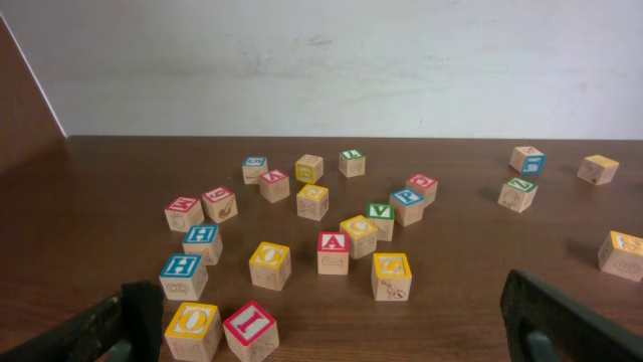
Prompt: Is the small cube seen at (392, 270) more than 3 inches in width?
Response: no

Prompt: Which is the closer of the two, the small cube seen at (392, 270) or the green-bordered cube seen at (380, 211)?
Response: small cube

